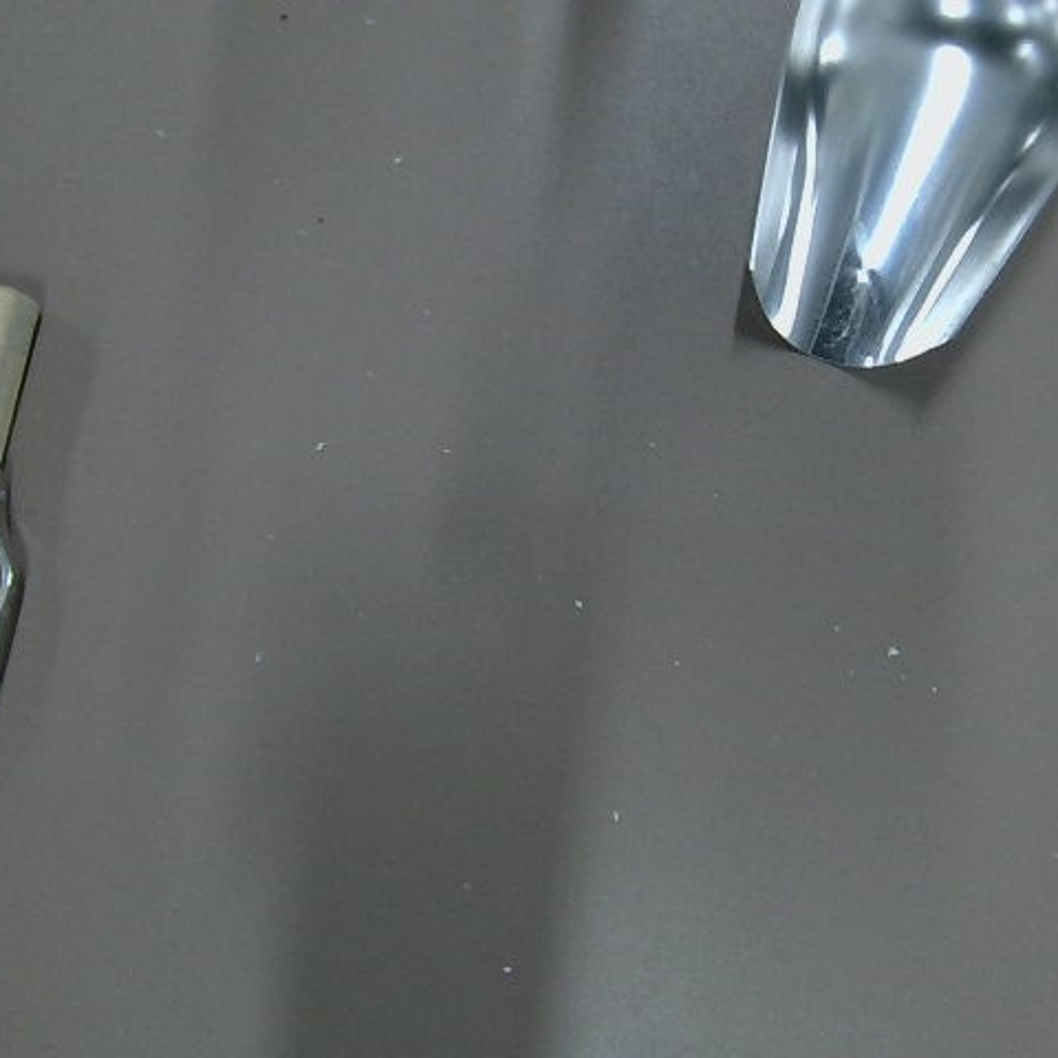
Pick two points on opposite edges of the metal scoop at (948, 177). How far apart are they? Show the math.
Real size ≈ 9.2 cm
Endpoints: (769, 143), (1052, 197)
Apparent size = sqrt((1052 - 769)^2 + (197 - 143)^2) = 288 px
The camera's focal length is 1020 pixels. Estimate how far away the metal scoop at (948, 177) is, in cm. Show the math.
Distance = focal length * real size / apparent size = 1020 * 9.2 / 288 = 32.6 cm
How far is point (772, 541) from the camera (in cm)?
34.1
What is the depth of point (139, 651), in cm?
34.7
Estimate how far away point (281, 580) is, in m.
0.35
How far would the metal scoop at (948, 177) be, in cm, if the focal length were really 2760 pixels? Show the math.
Distance = focal length * real size / apparent size = 2760 * 9.2 / 288 = 88.2 cm
